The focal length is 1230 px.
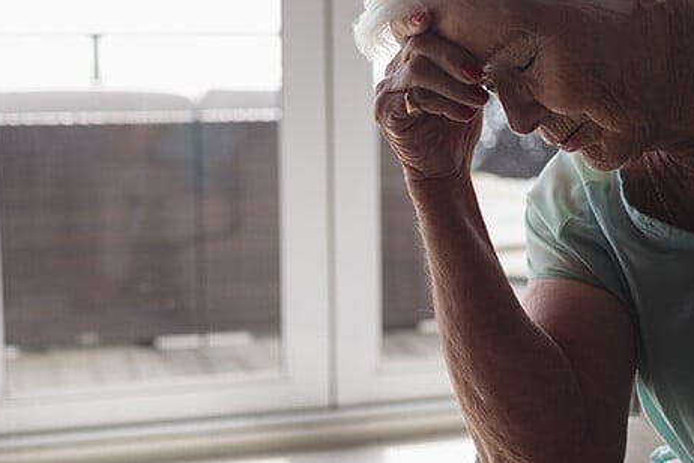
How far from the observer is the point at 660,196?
1.19 m

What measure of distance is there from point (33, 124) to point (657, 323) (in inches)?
70.2

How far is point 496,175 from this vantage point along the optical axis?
291 cm

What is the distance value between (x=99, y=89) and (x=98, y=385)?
65cm

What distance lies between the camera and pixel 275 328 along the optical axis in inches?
113

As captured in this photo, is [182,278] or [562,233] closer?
[562,233]

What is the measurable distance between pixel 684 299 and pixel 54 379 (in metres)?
1.86

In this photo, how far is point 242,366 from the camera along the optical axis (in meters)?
2.85

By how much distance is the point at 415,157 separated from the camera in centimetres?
116

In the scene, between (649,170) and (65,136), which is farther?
(65,136)

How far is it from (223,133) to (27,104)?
1.40 ft

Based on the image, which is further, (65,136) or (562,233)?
(65,136)

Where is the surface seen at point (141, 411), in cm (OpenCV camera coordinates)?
(-45, 40, 274)

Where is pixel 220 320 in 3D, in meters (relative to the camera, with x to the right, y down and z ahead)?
(-0.29, 0.21, 2.85)

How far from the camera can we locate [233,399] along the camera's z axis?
279cm

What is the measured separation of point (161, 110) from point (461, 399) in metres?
1.65

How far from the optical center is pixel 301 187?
2769 mm

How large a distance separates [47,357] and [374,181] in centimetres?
82

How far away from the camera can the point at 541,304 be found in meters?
1.22

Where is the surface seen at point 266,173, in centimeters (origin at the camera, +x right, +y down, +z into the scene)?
(-18, -13, 280)

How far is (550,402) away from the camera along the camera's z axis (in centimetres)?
114
